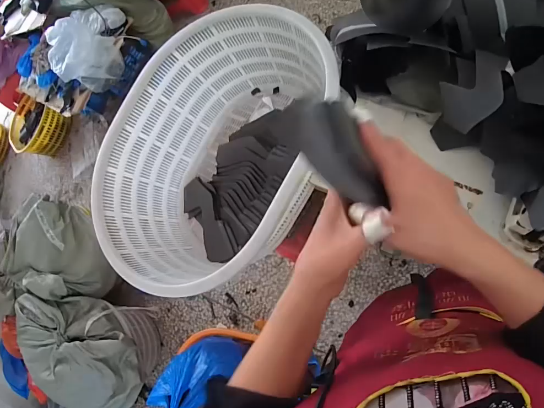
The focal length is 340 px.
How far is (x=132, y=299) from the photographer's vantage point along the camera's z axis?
1.457 m

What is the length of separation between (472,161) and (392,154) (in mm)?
363

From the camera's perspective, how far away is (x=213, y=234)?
2.644 ft

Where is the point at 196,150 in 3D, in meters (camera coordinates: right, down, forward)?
(-0.200, -0.144, 0.878)

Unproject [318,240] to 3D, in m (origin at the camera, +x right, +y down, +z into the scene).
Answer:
(0.040, 0.031, 0.290)

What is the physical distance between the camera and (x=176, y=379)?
88.3 cm

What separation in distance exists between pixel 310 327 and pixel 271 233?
224 mm

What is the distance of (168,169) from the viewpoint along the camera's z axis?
0.838 m

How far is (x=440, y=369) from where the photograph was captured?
0.214m

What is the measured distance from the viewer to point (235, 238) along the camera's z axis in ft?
2.577

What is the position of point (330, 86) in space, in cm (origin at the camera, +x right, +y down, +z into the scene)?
(9.0, -19.1, 51.9)

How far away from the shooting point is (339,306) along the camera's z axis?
1.224 metres

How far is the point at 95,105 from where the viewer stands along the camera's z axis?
1888 mm

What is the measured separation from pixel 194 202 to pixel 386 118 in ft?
1.603

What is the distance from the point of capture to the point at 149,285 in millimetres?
570
